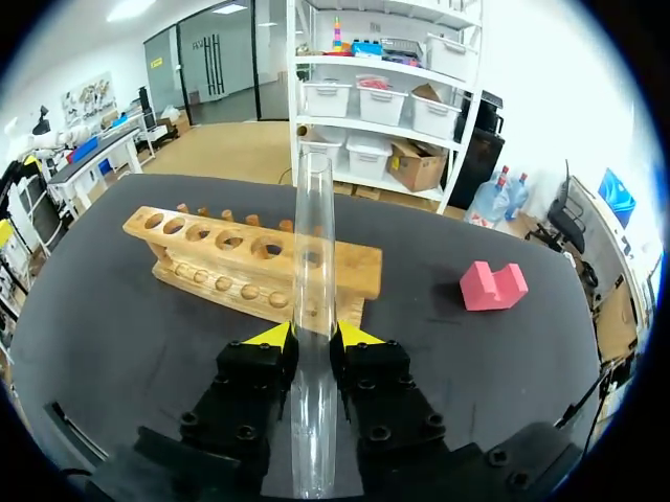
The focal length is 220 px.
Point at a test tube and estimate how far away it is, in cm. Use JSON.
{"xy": [315, 387], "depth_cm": 9.0}
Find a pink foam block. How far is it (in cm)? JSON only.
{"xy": [487, 290], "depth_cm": 17.4}
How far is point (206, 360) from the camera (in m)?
0.161
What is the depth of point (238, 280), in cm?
19.9
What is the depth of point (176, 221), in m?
0.165
